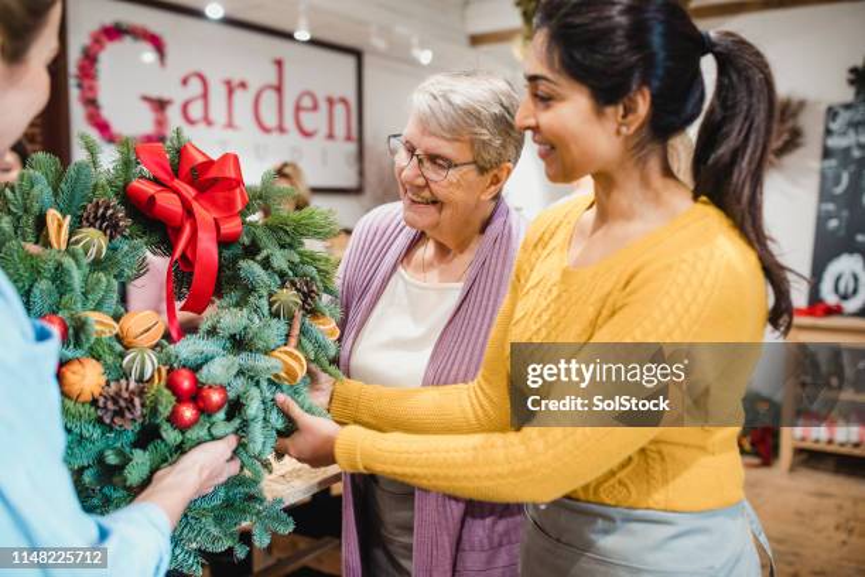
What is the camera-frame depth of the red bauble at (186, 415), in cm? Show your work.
Edge pixels: (169, 415), (200, 415)
True size across the line of sight: about 3.9 cm
Size in the image = 200 - 169 = 31 px
Focal length: about 720 px
Depth = focal length * true size / size in the image = 720 * 3.9 / 31 = 90.6 cm
